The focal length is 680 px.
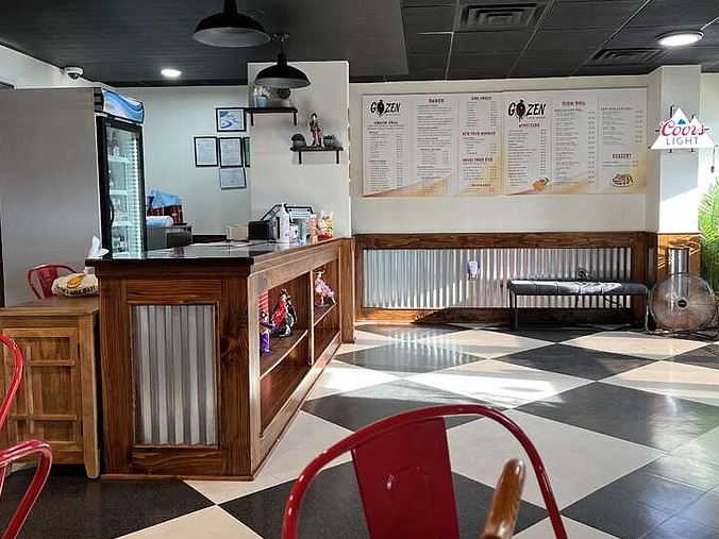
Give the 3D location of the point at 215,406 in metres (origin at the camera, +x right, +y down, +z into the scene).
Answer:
(-0.63, 0.60, 3.00)

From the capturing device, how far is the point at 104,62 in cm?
612

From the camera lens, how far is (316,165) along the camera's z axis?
19.7 ft

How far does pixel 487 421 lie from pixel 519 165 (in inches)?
152

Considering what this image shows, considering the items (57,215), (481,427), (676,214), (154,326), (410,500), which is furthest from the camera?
(676,214)

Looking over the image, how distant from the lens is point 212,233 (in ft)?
25.2

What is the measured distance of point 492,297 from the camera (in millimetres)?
7144

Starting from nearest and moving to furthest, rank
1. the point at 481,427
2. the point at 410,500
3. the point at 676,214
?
1. the point at 410,500
2. the point at 481,427
3. the point at 676,214

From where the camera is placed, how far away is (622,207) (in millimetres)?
6947

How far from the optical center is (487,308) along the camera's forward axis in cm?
717

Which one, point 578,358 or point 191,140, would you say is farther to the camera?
point 191,140

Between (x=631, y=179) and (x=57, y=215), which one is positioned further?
(x=631, y=179)

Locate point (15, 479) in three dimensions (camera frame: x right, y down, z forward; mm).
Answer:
(-1536, 940, 3070)

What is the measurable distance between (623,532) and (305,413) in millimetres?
2012

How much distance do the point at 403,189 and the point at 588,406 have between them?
3.61m

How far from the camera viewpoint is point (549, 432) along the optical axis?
3.59 metres

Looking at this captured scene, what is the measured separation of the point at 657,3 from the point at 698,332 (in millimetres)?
3238

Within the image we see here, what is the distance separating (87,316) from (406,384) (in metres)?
2.32

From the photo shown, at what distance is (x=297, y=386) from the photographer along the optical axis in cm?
410

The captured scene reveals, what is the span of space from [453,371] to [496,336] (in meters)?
1.54

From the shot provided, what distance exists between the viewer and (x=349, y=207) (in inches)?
239

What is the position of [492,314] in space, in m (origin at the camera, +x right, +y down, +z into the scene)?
(1.42, 0.47, 7.17)

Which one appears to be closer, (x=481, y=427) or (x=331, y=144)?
(x=481, y=427)
